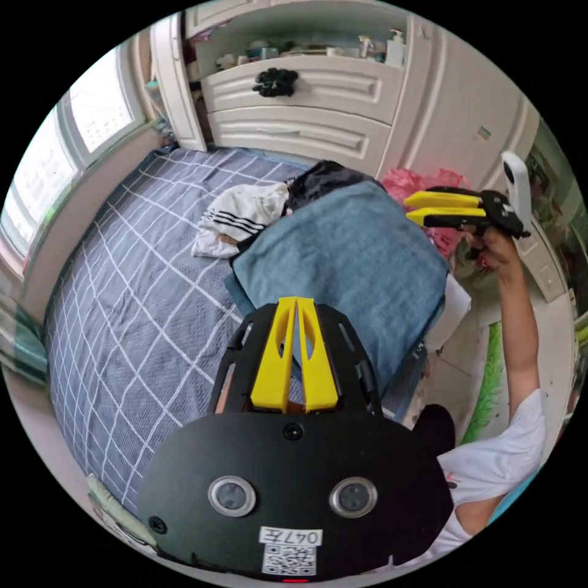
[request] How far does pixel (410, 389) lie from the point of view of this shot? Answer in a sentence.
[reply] The camera is separated from pixel (410, 389) by 37.0 cm.
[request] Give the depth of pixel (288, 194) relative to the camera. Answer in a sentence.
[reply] The camera is separated from pixel (288, 194) by 46.2 cm.
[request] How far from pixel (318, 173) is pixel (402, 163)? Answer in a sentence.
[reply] Going straight from pixel (402, 163) to pixel (318, 173) covers 32.2 cm.
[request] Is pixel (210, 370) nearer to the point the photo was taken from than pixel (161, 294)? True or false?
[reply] True.
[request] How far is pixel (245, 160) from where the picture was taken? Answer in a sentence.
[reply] From the lens, pixel (245, 160) is about 67.9 cm away.
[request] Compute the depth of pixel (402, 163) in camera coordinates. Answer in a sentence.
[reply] Pixel (402, 163) sits 41.5 cm from the camera.
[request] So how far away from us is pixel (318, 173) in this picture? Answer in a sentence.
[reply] The depth of pixel (318, 173) is 41.7 cm.
